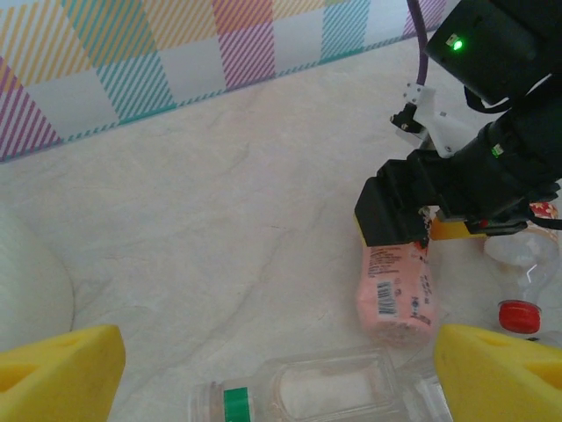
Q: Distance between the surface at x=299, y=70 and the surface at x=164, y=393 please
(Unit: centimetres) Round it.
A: 52
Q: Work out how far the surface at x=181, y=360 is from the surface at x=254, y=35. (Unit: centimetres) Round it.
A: 45
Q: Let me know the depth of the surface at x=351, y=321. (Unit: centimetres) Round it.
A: 34
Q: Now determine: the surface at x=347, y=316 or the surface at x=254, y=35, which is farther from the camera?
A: surface at x=254, y=35
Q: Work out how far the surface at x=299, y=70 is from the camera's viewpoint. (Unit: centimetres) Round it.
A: 60
